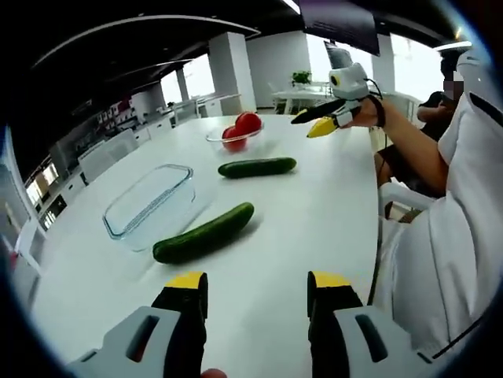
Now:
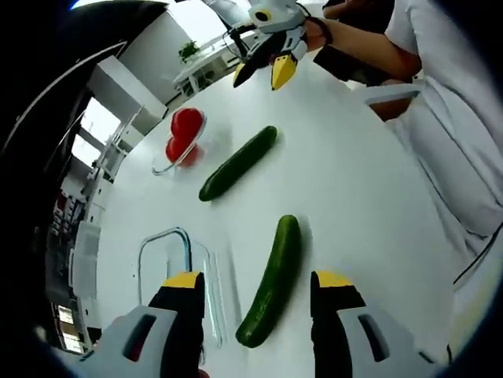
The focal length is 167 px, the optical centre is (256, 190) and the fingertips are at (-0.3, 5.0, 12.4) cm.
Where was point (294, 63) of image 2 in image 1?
[334, 126]
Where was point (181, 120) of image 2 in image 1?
[246, 118]
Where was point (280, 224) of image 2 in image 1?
[242, 204]
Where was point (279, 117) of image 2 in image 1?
[309, 160]
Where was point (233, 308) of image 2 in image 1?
[176, 232]
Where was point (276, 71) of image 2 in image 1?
[316, 124]
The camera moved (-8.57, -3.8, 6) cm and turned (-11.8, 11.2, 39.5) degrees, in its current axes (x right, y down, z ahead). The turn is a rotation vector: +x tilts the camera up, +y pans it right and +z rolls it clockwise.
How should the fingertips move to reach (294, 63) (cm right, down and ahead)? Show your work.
In image 1: (334, 126)
Lens distortion: too large to triangulate
Estimated depth: about 18.3 cm
Right of the camera: about 5.4 cm
Down from the camera: about -18.3 cm
Offset = (right, down, depth) - fingertips = (5.4, -18.3, 18.3) - (-0.3, 5.0, 12.4) = (5.7, -23.3, 5.9) cm
Is that point where the fingertips would close? no
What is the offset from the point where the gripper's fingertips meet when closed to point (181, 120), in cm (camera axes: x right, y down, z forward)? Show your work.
In image 1: (246, 118)
Lens distortion: too large to triangulate
Estimated depth: about 26.5 cm
Right of the camera: about -13.9 cm
Down from the camera: about -13.1 cm
Offset = (right, down, depth) - fingertips = (-13.9, -13.1, 26.5) - (-0.3, 5.0, 12.4) = (-13.6, -18.1, 14.1) cm
Is that point where the fingertips would close? no
